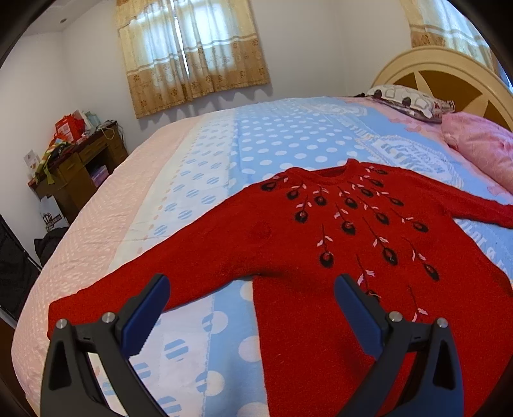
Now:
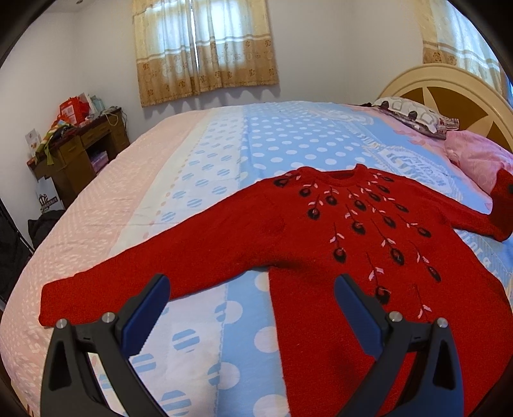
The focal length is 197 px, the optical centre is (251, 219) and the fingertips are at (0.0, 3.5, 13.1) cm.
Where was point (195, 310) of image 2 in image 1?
[184, 321]
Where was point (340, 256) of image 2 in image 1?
[327, 261]
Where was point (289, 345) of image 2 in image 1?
[270, 355]
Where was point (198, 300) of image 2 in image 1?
[187, 311]
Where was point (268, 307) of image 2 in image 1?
[252, 317]
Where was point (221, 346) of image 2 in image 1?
[207, 356]
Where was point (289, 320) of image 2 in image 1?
[272, 330]
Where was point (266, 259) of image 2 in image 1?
[251, 268]
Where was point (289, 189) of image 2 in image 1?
[276, 192]
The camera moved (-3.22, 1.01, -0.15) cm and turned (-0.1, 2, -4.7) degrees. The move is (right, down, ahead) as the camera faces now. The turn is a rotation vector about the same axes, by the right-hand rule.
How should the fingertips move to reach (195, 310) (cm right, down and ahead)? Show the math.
Same point in image 1: (184, 321)
Lens distortion: too large to triangulate
Estimated depth ≈ 19.9 cm
Right of the camera ≈ -6.3 cm
Down from the camera ≈ 10.4 cm
Offset = (right, down, depth) - fingertips = (-6.3, 10.4, 19.9) - (0.0, 3.5, 13.1) = (-6.3, 6.9, 6.8) cm
Between the fingers? no
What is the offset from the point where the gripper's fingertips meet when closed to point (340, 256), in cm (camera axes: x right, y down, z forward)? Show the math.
Same point in image 1: (327, 261)
Lens distortion: too large to triangulate
Estimated depth ≈ 22.6 cm
Right of the camera ≈ 11.1 cm
Down from the camera ≈ 4.7 cm
Offset = (right, down, depth) - fingertips = (11.1, 4.7, 22.6) - (0.0, 3.5, 13.1) = (11.1, 1.2, 9.5) cm
Between the fingers? no
